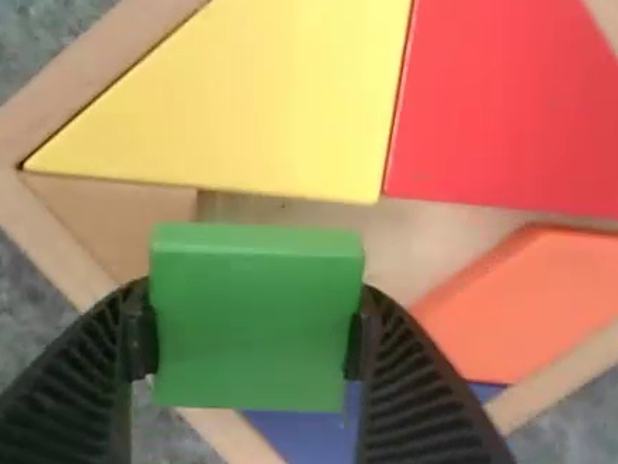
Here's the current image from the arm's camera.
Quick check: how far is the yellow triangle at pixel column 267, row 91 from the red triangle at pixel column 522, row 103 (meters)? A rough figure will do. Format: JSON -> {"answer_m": 0.05}
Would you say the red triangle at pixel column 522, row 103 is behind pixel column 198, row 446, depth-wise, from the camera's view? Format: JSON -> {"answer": false}
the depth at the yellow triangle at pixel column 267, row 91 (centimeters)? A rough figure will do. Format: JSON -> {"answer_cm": 12}
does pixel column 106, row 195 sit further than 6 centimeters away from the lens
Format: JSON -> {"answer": true}
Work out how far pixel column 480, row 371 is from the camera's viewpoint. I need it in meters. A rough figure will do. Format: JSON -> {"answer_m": 0.14}
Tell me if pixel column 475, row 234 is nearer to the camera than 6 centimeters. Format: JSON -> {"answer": false}
